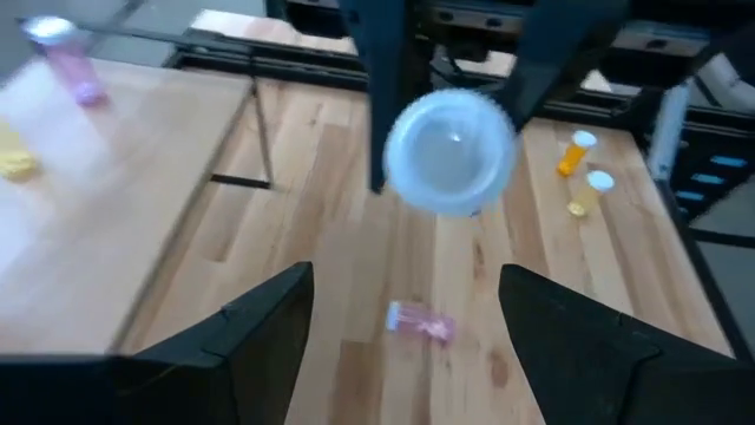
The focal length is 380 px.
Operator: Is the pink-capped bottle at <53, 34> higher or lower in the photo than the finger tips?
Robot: Higher
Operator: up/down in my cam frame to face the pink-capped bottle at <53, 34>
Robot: up
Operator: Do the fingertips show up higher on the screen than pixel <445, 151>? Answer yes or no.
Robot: No
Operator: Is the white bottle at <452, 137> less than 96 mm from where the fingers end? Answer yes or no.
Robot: Yes
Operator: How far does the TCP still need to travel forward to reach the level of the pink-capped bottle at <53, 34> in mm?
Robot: 205
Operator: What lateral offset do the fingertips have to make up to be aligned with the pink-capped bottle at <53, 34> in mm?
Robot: 248 to the left
